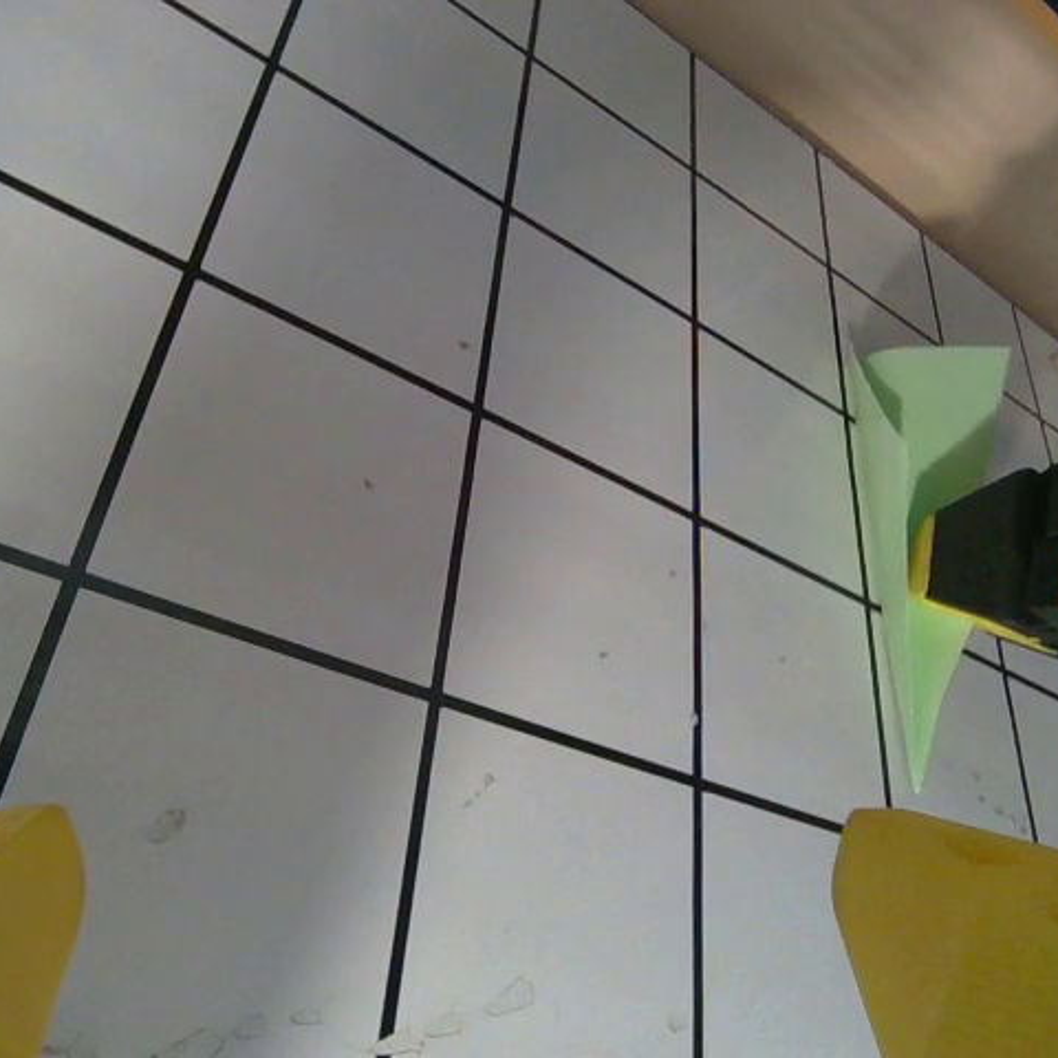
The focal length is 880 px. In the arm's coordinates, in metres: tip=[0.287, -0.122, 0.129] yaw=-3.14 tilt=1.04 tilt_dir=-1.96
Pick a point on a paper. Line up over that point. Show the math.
Paper: at (924, 402)
Going straight down, the gripper lands at: (147, 905)
Offset right in the picture ≈ 0.316 m
Offset up in the picture ≈ 0.226 m
Picture right, in the arm's axes = (cos(yaw), sin(yaw)) = (cos(-3.14), sin(-3.14)) = (-1.000, -0.002)
Picture up, in the arm's axes = (-sin(yaw), cos(yaw)) = (0.002, -1.000)
Move = offset right × picture right + offset up × picture up = 0.316 × (-1.000, -0.002) + 0.226 × (0.002, -1.000) = (-0.316, -0.227) m
New position = tip + move = (0.287, -0.122) + (-0.316, -0.227) = (-0.029, -0.349) m
Distance to move = √((-0.316)² + (-0.227)²) = 0.389 m
Lined up before the move (within 0.02 m)? 0.389 ≥ 0.02, so no
